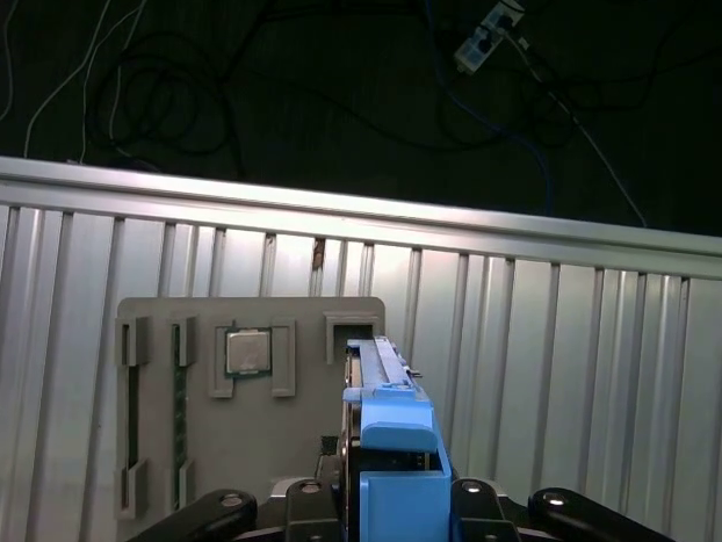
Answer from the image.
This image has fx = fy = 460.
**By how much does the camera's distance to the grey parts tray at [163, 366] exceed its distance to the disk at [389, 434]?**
23.4 centimetres

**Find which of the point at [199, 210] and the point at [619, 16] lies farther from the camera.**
the point at [619, 16]

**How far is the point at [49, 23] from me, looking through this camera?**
118.3 centimetres

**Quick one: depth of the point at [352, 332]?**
35.0 centimetres

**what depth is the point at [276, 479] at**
35.2 centimetres

